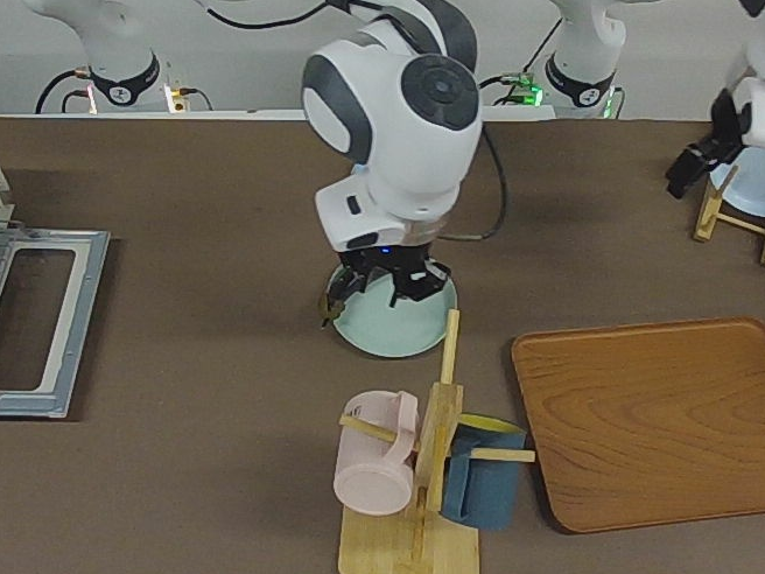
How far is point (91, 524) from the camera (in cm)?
84.5
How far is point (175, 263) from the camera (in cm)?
106.5
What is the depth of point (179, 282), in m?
1.04
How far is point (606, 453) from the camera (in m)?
0.90
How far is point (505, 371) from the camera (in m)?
0.97
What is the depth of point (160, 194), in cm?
114.0
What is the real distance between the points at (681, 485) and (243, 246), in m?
0.67
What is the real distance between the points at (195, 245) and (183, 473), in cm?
34.8
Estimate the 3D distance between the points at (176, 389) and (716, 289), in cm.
78.3
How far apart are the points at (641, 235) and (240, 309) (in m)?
0.62
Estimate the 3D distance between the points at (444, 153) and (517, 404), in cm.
47.3
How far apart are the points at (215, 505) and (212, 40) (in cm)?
132.4
